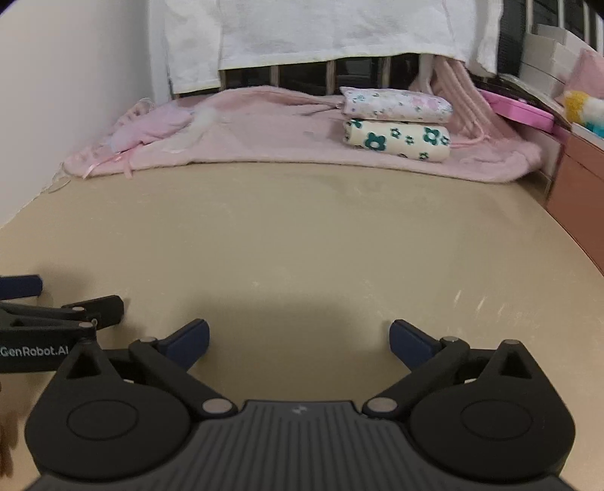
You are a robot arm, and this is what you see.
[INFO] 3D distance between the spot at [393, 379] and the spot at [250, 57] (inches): 24.8
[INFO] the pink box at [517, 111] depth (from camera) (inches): 13.1
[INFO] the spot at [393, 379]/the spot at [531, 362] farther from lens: spot at [393, 379]
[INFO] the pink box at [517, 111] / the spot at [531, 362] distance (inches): 19.7
